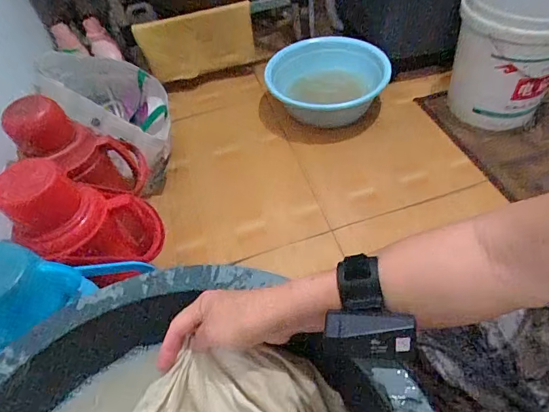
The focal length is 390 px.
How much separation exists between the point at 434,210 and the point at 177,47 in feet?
3.108

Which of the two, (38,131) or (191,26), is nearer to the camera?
(38,131)

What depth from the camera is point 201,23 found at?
122.0 centimetres

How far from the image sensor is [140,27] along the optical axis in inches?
47.86

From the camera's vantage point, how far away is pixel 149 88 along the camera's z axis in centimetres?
107.7

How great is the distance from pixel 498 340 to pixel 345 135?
101.9 centimetres

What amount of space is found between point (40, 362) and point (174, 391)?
15.4 centimetres

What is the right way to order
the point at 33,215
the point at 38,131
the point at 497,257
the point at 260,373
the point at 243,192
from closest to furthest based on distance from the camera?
the point at 497,257 → the point at 260,373 → the point at 33,215 → the point at 38,131 → the point at 243,192

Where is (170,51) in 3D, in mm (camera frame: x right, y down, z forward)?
(-340, -509, 1317)

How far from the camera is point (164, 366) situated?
39.1 cm

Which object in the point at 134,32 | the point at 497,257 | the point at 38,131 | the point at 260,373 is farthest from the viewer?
the point at 134,32

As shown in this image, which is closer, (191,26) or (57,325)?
(57,325)

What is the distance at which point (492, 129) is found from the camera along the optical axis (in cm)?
106.8

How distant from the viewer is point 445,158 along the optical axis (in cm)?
104.8

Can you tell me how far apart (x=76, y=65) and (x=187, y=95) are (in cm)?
31.2

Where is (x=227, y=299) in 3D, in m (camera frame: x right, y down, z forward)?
(-0.042, 0.084, 0.358)

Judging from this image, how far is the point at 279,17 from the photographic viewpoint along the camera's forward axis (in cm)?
142.8

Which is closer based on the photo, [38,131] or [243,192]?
[38,131]

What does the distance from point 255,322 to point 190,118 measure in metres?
1.054

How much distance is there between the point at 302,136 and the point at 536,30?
26.75 inches

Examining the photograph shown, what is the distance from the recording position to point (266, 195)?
1115mm

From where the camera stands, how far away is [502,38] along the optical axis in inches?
34.19

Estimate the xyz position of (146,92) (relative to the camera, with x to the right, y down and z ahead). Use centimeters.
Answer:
(-34.5, -30.7, 108.9)
